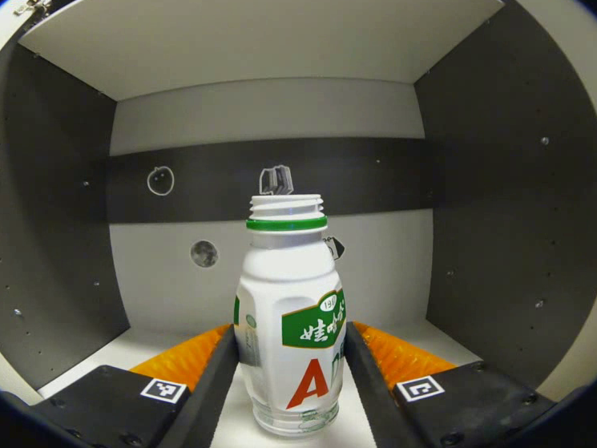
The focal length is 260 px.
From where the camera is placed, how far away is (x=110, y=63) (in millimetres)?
198

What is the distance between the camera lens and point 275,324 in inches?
4.14

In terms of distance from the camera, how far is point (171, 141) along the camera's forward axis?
324 mm

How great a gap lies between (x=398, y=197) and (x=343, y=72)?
0.229m

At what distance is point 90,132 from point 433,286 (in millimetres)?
590

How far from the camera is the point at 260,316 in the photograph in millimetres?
107

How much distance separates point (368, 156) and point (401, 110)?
0.371 ft

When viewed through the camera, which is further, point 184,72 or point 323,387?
point 184,72

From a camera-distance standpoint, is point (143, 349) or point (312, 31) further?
point (143, 349)

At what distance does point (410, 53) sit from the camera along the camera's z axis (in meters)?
0.245

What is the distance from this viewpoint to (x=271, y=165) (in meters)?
0.336

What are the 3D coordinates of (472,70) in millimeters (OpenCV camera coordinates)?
(207, -196, 193)

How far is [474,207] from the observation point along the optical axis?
0.255 metres

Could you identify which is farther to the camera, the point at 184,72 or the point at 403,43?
the point at 184,72

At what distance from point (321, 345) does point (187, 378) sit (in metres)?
0.063

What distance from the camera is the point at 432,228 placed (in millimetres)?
361

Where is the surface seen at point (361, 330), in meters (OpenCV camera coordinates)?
(0.036, 0.070, 0.132)

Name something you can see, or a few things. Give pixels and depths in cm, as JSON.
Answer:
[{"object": "bottle", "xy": [290, 329], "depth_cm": 10.6}, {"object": "back panel", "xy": [268, 113], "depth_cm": 33.1}]
